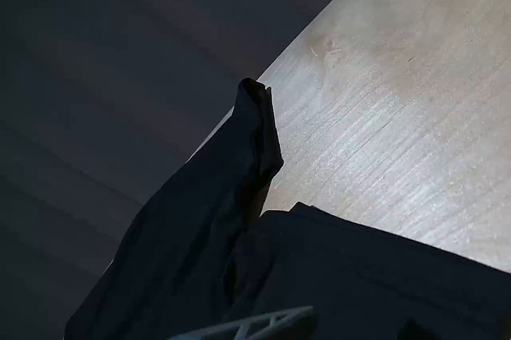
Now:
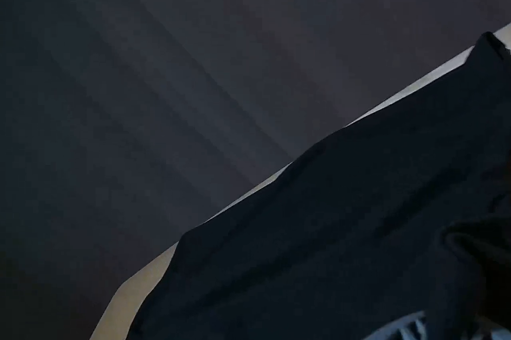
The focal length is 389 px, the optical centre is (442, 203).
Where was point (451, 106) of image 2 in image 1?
[221, 156]
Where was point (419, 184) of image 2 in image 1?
[192, 237]
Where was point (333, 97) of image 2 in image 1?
[183, 143]
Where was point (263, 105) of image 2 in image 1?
[118, 170]
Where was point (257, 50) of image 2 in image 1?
[97, 119]
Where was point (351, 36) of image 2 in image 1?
[182, 81]
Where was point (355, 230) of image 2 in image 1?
[161, 287]
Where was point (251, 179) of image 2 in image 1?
hidden
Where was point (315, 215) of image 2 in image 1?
[140, 279]
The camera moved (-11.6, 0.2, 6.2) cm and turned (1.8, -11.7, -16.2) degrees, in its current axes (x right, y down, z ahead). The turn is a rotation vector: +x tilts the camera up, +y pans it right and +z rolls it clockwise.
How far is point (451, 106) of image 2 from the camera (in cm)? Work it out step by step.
Same point in image 1: (221, 156)
Lens distortion: too large to triangulate
Depth ≈ 30.8 cm
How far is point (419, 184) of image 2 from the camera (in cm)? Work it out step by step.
Same point in image 1: (192, 237)
Lens distortion: too large to triangulate
Depth ≈ 25.1 cm
